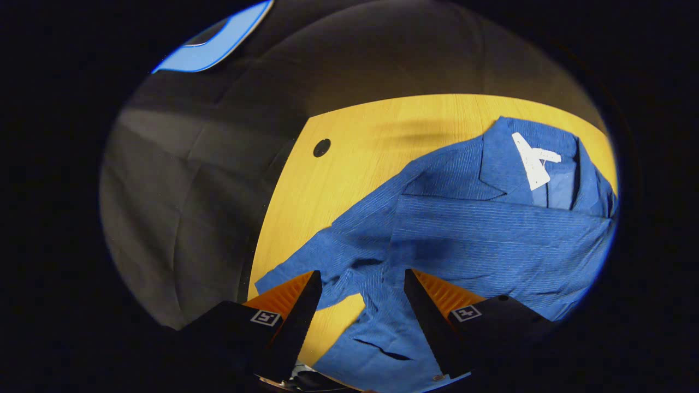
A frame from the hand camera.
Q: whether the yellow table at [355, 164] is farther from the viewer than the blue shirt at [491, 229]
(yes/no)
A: yes
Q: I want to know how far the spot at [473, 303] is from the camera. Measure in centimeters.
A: 6.7 cm
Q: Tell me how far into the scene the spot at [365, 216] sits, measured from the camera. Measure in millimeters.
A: 251 mm
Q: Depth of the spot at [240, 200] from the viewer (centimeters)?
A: 71.1 cm
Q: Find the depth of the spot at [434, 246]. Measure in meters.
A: 0.177 m
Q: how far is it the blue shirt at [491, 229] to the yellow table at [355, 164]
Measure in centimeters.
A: 25.2 cm
